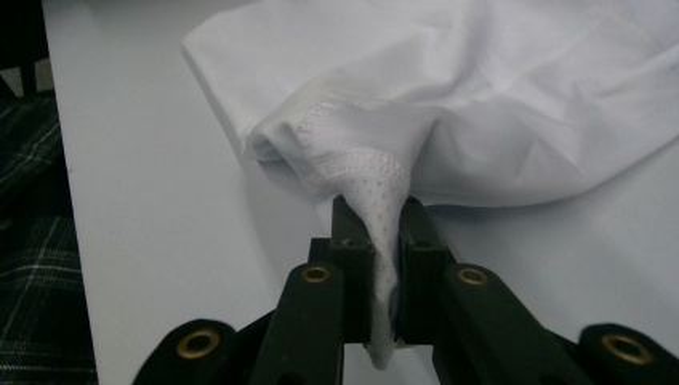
- Tell me how far into the scene the spot at pixel (249,133) sits, measured from the camera.
- The range from the camera to the spot at pixel (249,133) is 16.7 cm.
- Estimate the distance that separates the spot at pixel (269,149) and the spot at pixel (249,133).
- The Euclidean distance from the spot at pixel (269,149) to the spot at pixel (249,133) measures 1.4 cm.
- Depth ordering question: the spot at pixel (482,40) in front of the spot at pixel (90,279) relative to the camera? (yes/no)
- no
- Let me know the depth of the spot at pixel (481,268).
- The spot at pixel (481,268) lies at roughly 7.2 cm from the camera.
